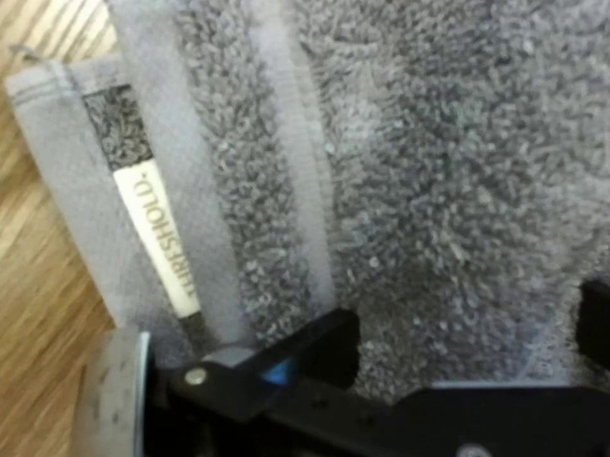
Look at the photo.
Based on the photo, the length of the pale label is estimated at 4.1 centimetres.
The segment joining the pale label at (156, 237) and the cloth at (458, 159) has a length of 7.8 centimetres.
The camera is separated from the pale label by 11.6 centimetres.
